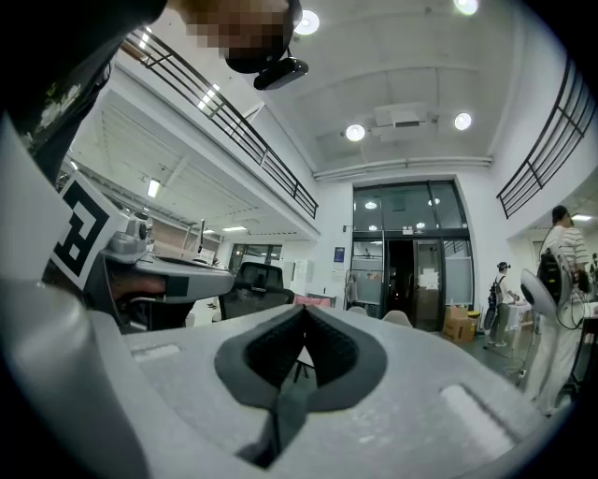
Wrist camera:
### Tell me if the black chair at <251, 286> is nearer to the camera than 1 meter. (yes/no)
Yes

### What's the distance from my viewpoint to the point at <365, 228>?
Approx. 4.28 meters

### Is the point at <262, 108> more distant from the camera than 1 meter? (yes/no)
Yes

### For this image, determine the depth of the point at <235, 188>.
Approx. 2.23 meters

